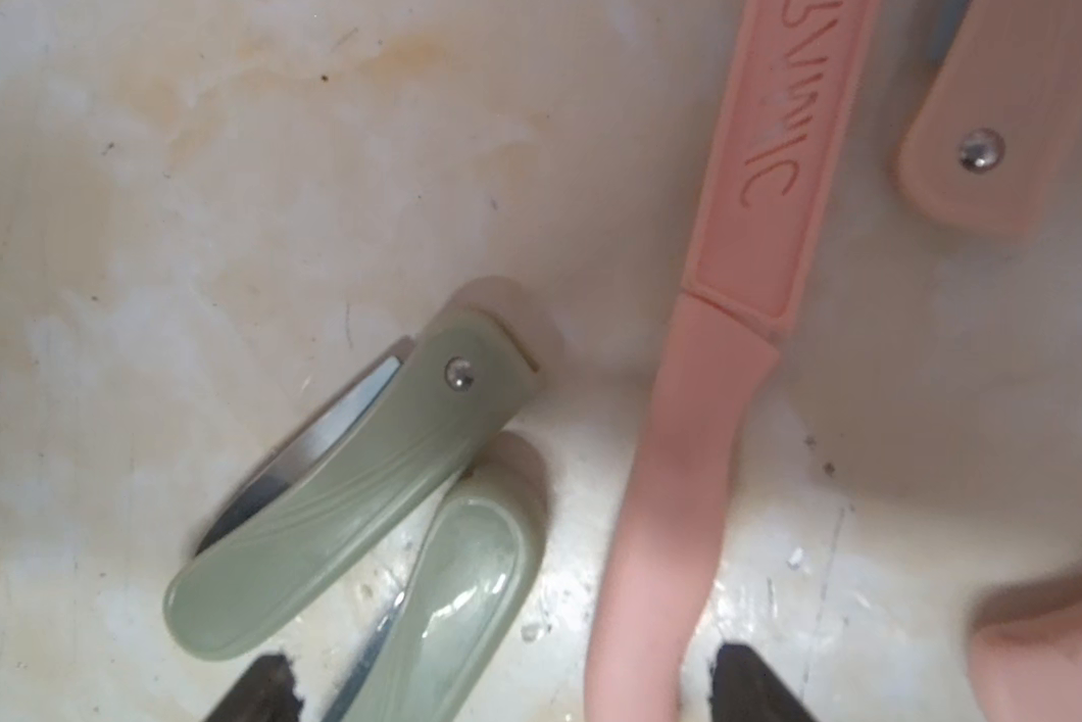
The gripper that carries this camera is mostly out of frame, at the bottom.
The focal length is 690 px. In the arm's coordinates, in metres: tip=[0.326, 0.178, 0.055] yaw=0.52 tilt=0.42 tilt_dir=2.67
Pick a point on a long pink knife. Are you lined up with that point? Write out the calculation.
Long pink knife: at (751, 193)
Going straight down, the gripper lands at: (541, 578)
Offset right in the picture ≈ 0.035 m
Offset up in the picture ≈ 0.067 m
Picture right, in the arm's axes = (cos(yaw), sin(yaw)) = (cos(0.52), sin(0.52)) = (0.868, 0.497)
Picture up, in the arm's axes = (-sin(yaw), cos(yaw)) = (-0.497, 0.868)
Move = offset right * picture right + offset up * picture up = 0.035 * (0.868, 0.497) + 0.067 * (-0.497, 0.868) = (-0.003, 0.076) m
New position = tip + move = (0.326, 0.178) + (-0.003, 0.076) = (0.323, 0.254) m
Distance to move = sqrt((-0.003)^2 + 0.076^2) = 0.076 m
Lined up (within 0.02 m)? 0.076 >= 0.02, so no
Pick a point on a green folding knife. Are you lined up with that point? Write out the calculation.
Green folding knife: at (432, 645)
Going straight down, the gripper lands at: (541, 578)
Offset right in the picture ≈ -0.022 m
Offset up in the picture ≈ -0.017 m
Picture right, in the arm's axes = (cos(yaw), sin(yaw)) = (cos(0.52), sin(0.52)) = (0.868, 0.497)
Picture up, in the arm's axes = (-sin(yaw), cos(yaw)) = (-0.497, 0.868)
Move = offset right * picture right + offset up * picture up = -0.022 * (0.868, 0.497) + (-0.017) * (-0.497, 0.868) = (-0.011, -0.026) m
New position = tip + move = (0.326, 0.178) + (-0.011, -0.026) = (0.315, 0.152) m
Distance to move = sqrt((-0.011)^2 + (-0.026)^2) = 0.028 m
Lined up (within 0.02 m)? 0.028 >= 0.02, so no
